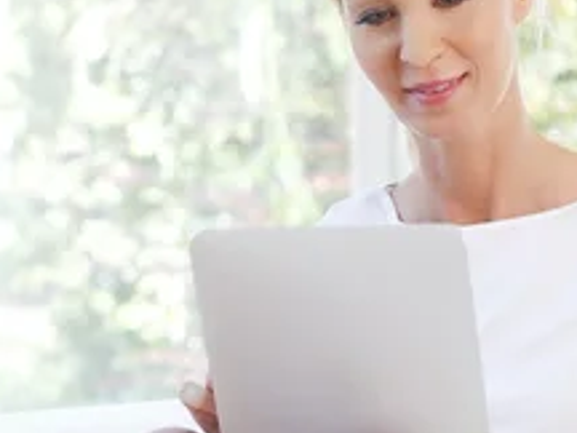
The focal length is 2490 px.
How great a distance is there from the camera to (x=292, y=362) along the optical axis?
1958 mm

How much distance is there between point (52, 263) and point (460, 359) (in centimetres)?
292

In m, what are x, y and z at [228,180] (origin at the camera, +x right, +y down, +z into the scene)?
(-0.11, -0.07, 4.64)

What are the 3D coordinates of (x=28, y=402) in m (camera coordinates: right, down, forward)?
(-0.50, 0.36, 4.80)

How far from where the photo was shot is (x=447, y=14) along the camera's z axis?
7.63 ft

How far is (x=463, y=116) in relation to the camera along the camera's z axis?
2.35m

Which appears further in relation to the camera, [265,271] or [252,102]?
[252,102]

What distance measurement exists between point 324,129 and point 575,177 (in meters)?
2.20

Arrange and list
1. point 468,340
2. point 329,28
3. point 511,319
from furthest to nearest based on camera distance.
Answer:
point 329,28 > point 511,319 > point 468,340

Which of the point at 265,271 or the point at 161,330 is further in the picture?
the point at 161,330

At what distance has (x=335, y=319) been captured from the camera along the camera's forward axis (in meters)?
1.94

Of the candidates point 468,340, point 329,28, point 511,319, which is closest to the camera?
point 468,340

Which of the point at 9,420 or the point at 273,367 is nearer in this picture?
the point at 273,367

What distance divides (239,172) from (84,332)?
17.8 inches

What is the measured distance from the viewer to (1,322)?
15.8 feet

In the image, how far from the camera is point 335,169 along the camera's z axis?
455 cm

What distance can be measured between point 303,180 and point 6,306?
0.68 meters

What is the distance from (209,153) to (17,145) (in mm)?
418

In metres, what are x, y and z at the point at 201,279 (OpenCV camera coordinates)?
(-0.07, 0.05, 1.97)

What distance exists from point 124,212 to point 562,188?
245cm

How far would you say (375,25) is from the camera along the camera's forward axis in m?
2.35

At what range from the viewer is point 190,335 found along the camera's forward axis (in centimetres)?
472

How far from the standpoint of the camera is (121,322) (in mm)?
4741
